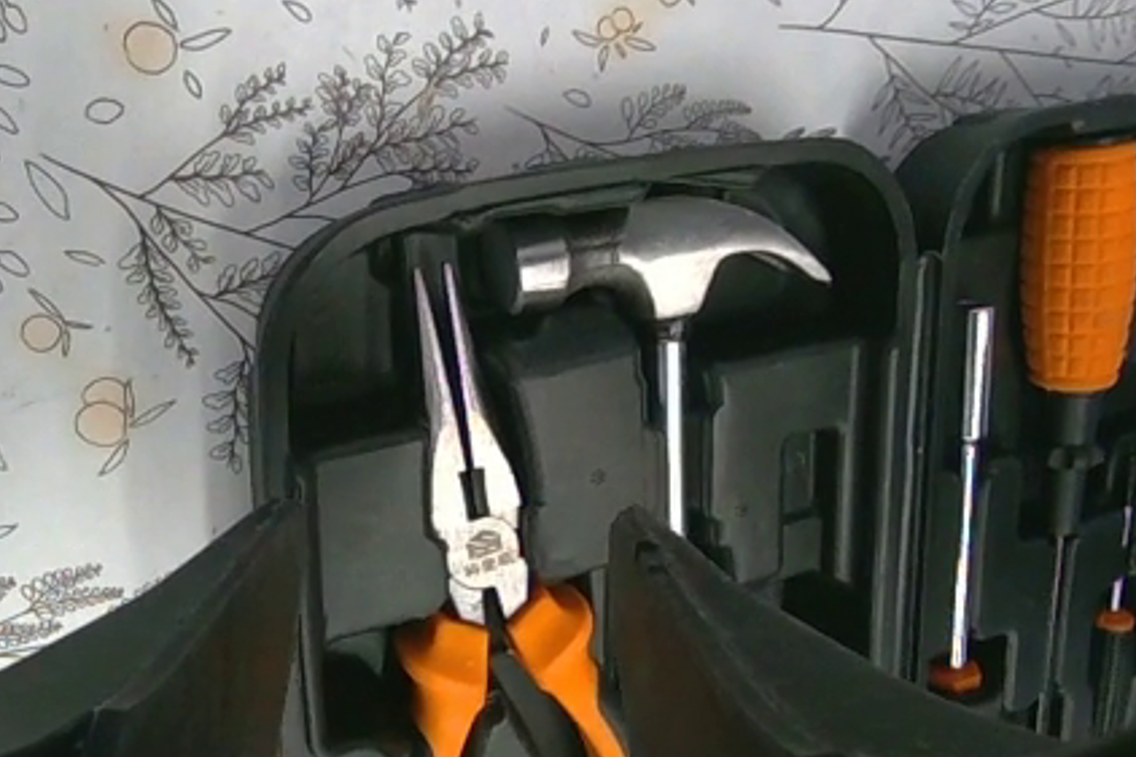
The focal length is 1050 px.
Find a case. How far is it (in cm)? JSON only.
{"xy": [822, 389], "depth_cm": 22.9}
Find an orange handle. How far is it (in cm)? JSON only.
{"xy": [1083, 187], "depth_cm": 24.7}
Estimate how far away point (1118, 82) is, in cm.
28.0
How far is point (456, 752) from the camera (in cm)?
21.7
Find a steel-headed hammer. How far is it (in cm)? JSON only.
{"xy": [660, 249], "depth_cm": 20.6}
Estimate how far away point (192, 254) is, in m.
0.196
